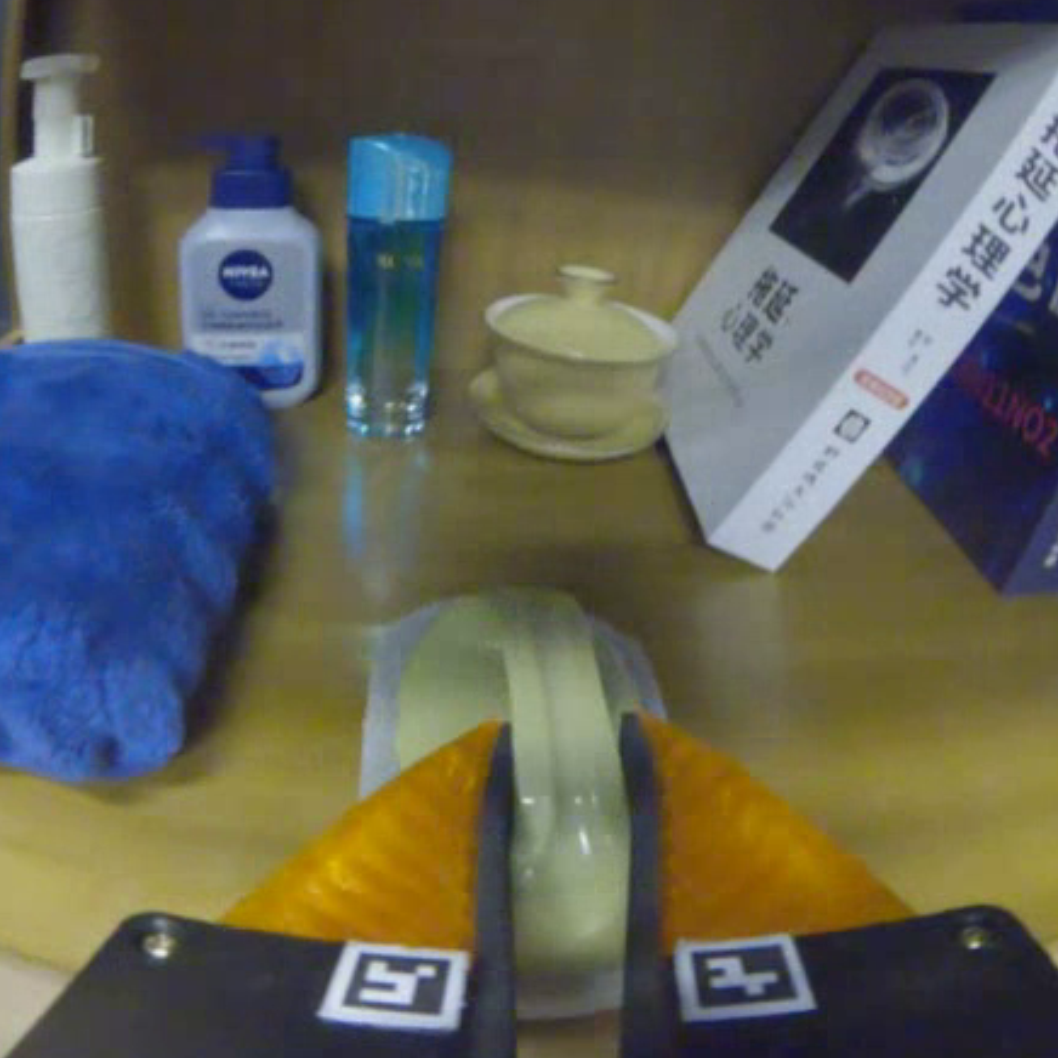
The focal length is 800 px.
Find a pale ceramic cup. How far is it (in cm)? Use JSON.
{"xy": [583, 350], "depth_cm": 29.8}
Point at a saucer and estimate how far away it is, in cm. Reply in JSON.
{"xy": [518, 435], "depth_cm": 32.1}
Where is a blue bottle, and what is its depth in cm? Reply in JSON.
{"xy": [399, 161], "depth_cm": 27.2}
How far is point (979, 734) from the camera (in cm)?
20.9
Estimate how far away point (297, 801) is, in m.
0.165
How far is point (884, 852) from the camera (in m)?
0.168
